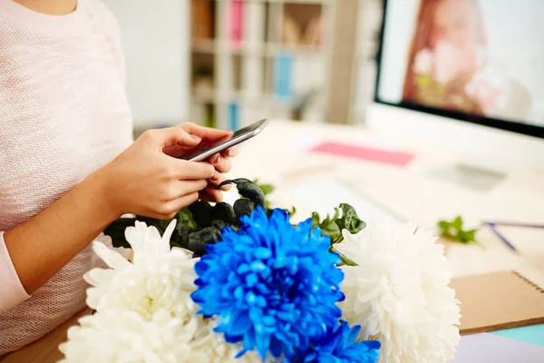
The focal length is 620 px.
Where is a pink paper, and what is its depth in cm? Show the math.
Location: (364, 153)
Opposite edges: (311, 149), (412, 159)
Apparent size = √((412 - 311)² + (159 - 149)²) = 101 px
Physical size ≈ 24.7 cm
Distance = focal length × physical size / apparent size = 620 × 24.7 / 101 = 151.6 cm
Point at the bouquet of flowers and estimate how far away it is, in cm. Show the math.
Location: (266, 290)
Opposite edges: (89, 290), (451, 290)
Apparent size = 451 - 89 = 362 px
Physical size ≈ 32.6 cm
Distance = focal length × physical size / apparent size = 620 × 32.6 / 362 = 55.8 cm
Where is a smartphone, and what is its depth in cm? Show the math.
Location: (225, 142)
Opposite edges: (180, 158), (267, 123)
Apparent size = √((267 - 180)² + (158 - 123)²) = 94 px
Physical size ≈ 11.2 cm
Distance = focal length × physical size / apparent size = 620 × 11.2 / 94 = 73.9 cm
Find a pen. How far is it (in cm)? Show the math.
Location: (501, 236)
Opposite edges: (487, 222), (517, 252)
Apparent size = √((517 - 487)² + (252 - 222)²) = 42 px
Physical size ≈ 7.3 cm
Distance = focal length × physical size / apparent size = 620 × 7.3 / 42 = 107.8 cm
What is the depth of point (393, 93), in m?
1.481
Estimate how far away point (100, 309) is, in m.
0.551
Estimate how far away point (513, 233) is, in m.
1.065
